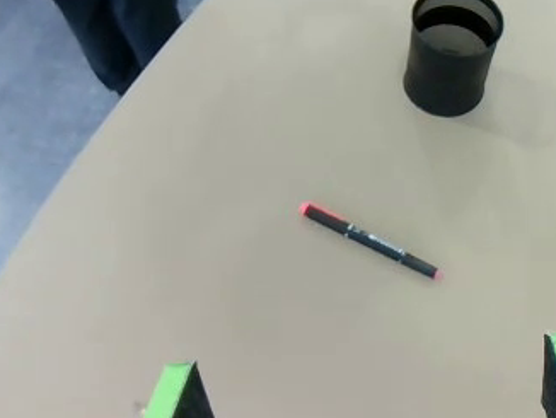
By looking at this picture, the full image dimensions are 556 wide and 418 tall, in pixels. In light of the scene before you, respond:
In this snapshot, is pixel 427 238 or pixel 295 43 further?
pixel 295 43

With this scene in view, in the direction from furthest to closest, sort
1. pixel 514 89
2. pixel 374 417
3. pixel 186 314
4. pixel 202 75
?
1. pixel 202 75
2. pixel 514 89
3. pixel 186 314
4. pixel 374 417

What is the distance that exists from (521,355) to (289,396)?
197 mm

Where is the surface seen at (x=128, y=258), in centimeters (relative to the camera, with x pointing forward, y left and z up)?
(56.0, 13.8, -4.5)

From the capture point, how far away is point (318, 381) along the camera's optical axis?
49.7 cm

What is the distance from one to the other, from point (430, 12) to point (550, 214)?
0.217 meters

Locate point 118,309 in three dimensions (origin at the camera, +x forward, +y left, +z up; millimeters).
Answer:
(541, 145, -90)

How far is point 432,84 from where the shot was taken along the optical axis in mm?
547

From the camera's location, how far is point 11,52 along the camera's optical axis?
193.2 cm

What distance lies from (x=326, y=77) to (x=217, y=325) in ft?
0.879

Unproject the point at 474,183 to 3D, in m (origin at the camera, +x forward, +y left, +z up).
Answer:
(0.550, -0.181, 0.023)

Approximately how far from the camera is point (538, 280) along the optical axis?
1.659 ft

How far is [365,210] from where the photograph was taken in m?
0.552

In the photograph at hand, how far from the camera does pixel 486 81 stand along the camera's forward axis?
1.939 feet

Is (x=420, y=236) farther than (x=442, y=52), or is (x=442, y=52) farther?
(x=420, y=236)

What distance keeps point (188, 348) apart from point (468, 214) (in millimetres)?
275

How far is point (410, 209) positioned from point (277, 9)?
0.901ft

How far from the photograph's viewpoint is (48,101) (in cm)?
182.5

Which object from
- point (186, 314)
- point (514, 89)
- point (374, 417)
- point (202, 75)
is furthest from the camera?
point (202, 75)

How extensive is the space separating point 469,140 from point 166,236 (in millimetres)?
300

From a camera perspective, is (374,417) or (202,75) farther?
(202,75)

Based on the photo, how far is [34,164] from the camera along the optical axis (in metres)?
1.743

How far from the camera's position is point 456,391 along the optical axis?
478 mm
